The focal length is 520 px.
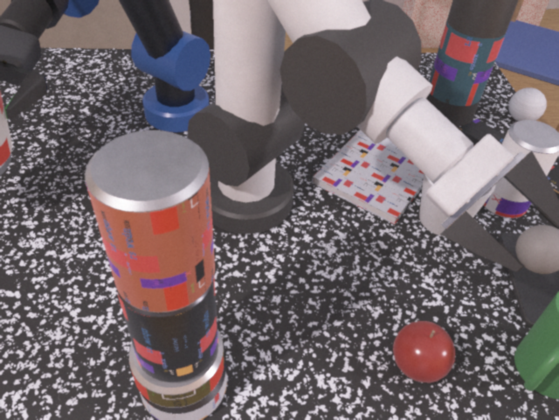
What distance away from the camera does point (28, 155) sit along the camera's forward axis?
29.59 inches

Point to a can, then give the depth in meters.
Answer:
(155, 218), 0.298 meters

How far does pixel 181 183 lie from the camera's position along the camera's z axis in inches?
11.97

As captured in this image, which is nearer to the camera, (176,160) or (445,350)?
(176,160)

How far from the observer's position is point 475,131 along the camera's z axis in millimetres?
782

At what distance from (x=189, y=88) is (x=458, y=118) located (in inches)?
17.06

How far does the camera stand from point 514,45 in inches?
83.44

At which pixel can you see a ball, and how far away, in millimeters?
(527, 104), 835 millimeters

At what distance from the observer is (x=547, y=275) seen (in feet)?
2.081

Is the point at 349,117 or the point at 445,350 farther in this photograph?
the point at 445,350

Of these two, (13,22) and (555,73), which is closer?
(13,22)

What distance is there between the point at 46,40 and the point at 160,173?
2.398m

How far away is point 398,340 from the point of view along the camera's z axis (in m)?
0.523

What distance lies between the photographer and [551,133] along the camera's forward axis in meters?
0.648

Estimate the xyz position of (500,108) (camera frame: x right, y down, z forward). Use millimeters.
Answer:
(385, -176, 901)

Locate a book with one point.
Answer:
[372,177]

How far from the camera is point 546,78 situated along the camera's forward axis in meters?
1.969

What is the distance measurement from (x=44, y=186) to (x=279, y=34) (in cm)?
40.2

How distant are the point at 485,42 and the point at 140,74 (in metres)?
0.570

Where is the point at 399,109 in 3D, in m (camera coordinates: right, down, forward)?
(0.106, -0.088, 0.456)
